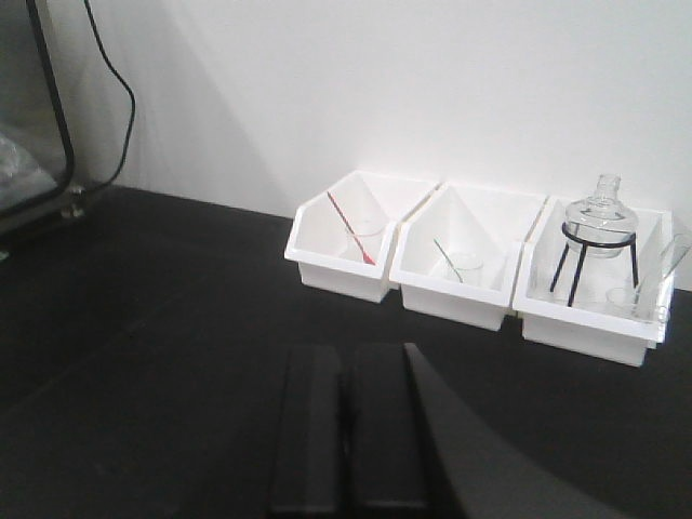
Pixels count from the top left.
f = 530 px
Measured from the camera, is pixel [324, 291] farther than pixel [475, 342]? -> Yes
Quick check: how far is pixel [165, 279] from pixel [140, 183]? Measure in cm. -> 43 cm
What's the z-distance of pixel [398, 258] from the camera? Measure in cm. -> 68 cm
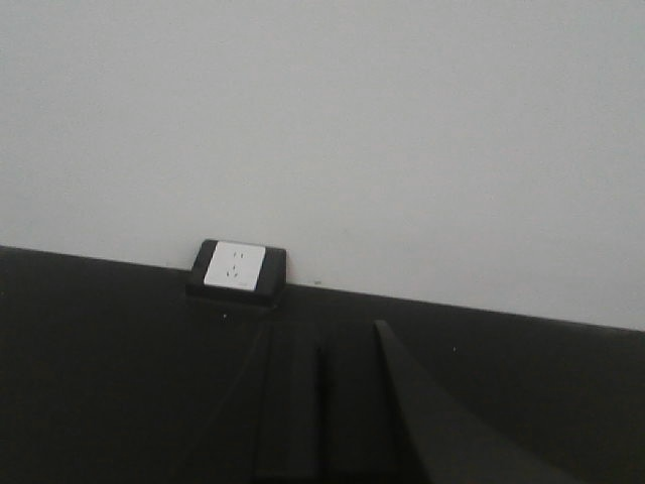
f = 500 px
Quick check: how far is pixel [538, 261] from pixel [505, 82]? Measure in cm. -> 28 cm
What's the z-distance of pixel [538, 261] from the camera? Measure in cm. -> 77 cm
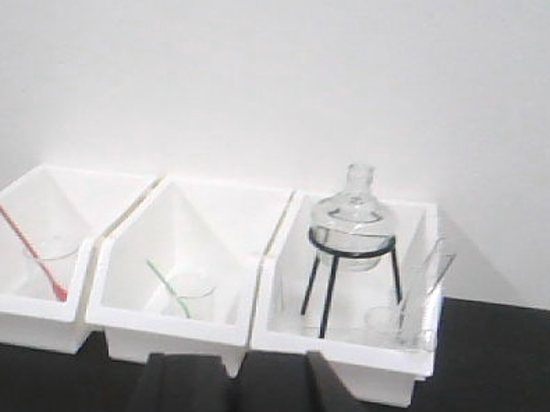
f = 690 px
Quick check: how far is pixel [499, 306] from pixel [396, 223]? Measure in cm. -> 22 cm
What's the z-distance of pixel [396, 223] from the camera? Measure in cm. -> 62 cm
